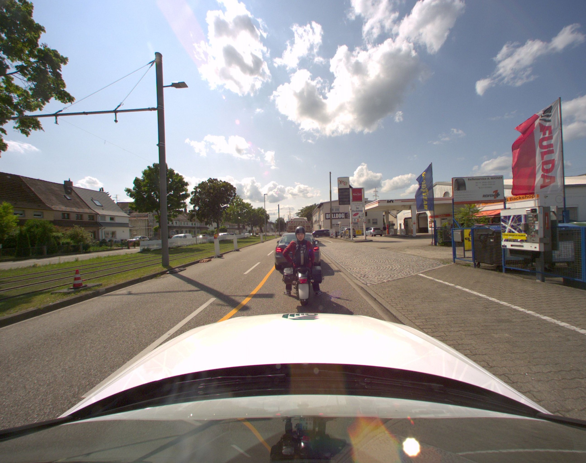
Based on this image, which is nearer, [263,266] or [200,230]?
[263,266]

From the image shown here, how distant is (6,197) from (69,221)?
6326mm

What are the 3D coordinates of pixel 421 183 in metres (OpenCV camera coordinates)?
(9.58, -3.55, 16.96)

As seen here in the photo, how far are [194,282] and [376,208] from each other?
100 ft

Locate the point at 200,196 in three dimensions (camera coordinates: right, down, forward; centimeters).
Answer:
(-1741, -604, 3954)

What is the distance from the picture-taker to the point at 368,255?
1162 cm

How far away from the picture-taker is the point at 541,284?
16.0ft

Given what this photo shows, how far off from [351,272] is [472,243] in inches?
161

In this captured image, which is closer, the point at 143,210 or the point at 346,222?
the point at 143,210

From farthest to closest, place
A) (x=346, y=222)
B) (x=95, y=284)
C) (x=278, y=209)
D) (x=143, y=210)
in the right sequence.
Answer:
1. (x=278, y=209)
2. (x=346, y=222)
3. (x=143, y=210)
4. (x=95, y=284)

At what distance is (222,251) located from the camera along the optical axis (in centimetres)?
1754

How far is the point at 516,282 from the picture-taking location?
5.04 metres

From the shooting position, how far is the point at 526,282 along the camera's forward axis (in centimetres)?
503

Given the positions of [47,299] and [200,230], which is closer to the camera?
[47,299]

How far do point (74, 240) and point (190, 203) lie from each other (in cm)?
1889

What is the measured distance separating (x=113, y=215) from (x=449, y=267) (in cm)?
5027

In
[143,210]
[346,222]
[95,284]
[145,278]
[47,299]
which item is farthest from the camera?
[346,222]

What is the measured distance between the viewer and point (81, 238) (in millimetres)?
24198

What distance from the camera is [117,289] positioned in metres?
6.75

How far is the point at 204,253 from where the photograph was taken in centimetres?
1766

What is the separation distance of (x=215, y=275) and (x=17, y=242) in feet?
95.1

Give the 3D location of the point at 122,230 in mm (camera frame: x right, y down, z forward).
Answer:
(-33010, 37, 41352)

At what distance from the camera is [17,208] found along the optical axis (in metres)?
26.1
